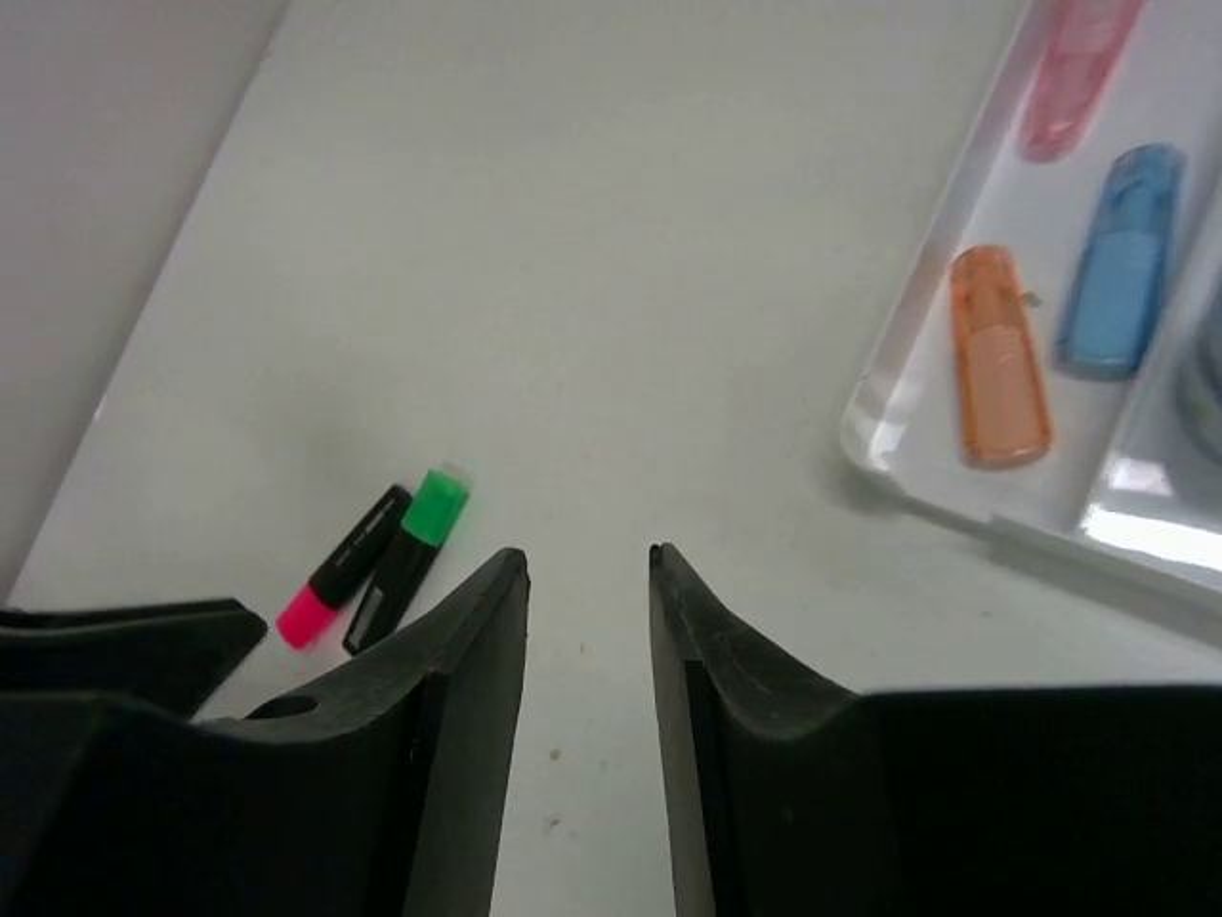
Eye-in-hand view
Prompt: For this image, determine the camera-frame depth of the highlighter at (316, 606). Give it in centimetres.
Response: 40.5 centimetres

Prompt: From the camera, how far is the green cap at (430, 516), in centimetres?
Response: 38.1 centimetres

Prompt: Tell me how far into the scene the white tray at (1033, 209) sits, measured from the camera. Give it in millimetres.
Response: 286 millimetres

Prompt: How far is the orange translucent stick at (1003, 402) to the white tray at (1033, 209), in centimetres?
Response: 8.4 centimetres

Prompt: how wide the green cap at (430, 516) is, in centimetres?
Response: 2.6 centimetres

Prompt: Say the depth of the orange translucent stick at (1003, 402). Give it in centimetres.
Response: 26.2 centimetres

